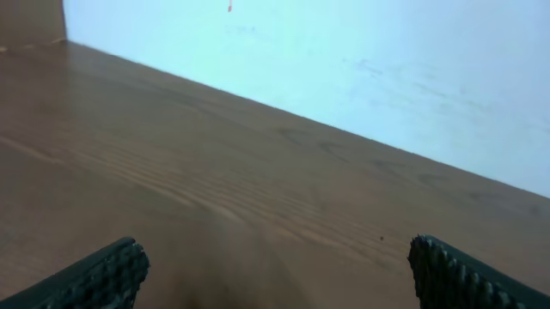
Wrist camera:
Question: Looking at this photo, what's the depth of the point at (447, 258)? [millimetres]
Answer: ~77 mm

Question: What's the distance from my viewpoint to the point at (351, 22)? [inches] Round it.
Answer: ~20 in

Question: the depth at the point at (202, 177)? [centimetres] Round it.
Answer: ~37 cm

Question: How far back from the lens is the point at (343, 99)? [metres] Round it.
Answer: ~0.59 m

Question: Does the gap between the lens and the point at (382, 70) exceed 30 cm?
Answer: yes

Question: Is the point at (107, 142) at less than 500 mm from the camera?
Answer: yes

